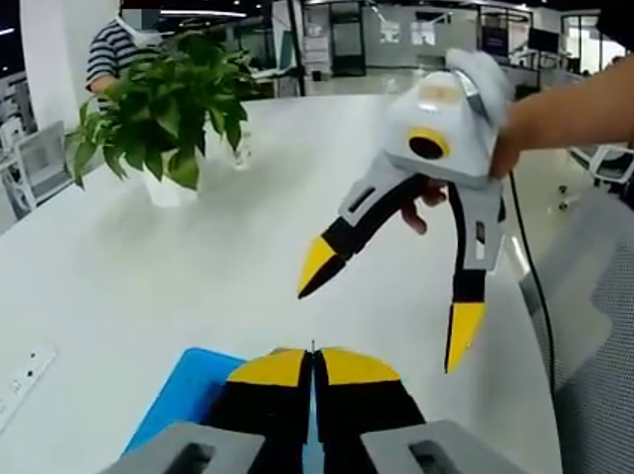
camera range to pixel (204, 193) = 66.6 centimeters
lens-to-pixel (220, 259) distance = 46.7 centimeters
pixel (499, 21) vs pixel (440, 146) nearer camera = Pixel (440, 146)
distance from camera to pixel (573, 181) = 224.2 centimeters
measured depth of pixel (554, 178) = 234.1 centimeters
